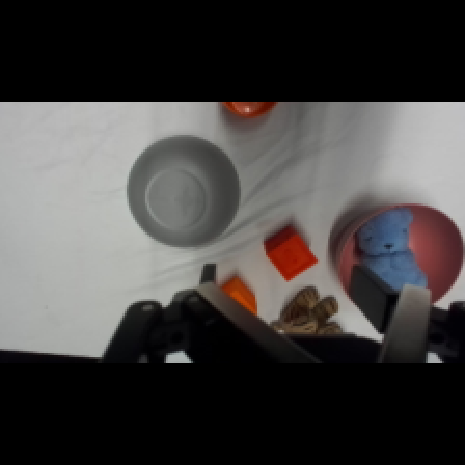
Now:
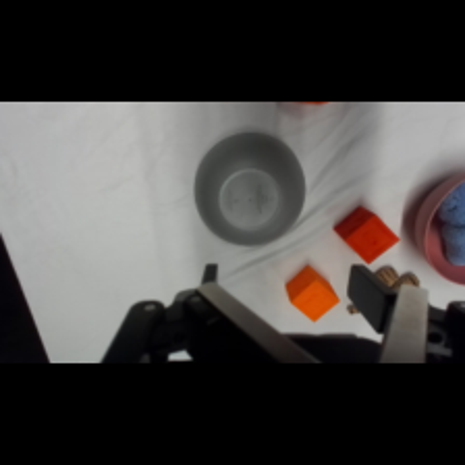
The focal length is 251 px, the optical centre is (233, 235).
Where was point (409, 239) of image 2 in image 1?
[332, 264]
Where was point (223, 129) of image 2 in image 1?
[165, 129]
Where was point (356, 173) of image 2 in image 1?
[289, 192]
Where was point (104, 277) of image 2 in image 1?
[25, 259]
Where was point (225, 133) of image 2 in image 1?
[166, 133]
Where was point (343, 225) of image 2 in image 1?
[272, 240]
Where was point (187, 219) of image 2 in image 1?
[120, 211]
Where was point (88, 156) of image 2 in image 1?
[22, 131]
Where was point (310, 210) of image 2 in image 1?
[242, 221]
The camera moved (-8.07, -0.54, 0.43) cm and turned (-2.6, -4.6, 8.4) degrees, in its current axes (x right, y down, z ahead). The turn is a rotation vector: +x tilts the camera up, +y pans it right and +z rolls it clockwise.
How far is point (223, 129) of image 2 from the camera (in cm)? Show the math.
In image 1: (165, 129)
Lens distortion: small
Without the rotation = (165, 129) rotated by (2.6, 4.6, -8.4) degrees = (170, 127)
Shift in x = 170 - 223 = -53 px
Pixels from centre = 170 - 233 = -63 px
Depth = (focal length * move right - pixels from centre * move ahead) / shift = (251 * (-8.07) - (-63) * 0.43) / (-53) = (-2025.57 - (-27.09)) / (-53) = -1998.48 / (-53) = 37.7 cm
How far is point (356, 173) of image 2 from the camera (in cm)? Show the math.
In image 1: (289, 192)
Lens distortion: small
Without the rotation = (289, 192) rotated by (2.6, 4.6, -8.4) degrees = (303, 170)
Shift in x = 303 - 356 = -53 px
Pixels from centre = 303 - 233 = 70 px
Depth = (focal length * move right - pixels from centre * move ahead) / shift = (251 * (-8.07) - 70 * 0.43) / (-53) = (-2025.57 - 30.1) / (-53) = -2055.67 / (-53) = 38.8 cm
